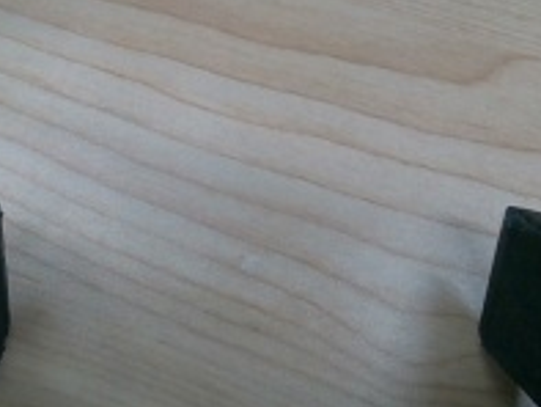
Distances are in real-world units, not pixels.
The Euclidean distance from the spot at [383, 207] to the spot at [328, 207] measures 1.0cm.
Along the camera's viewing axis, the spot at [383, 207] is 11.7cm out.
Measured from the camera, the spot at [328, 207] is 11.5cm away.
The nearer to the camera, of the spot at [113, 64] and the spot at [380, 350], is the spot at [380, 350].
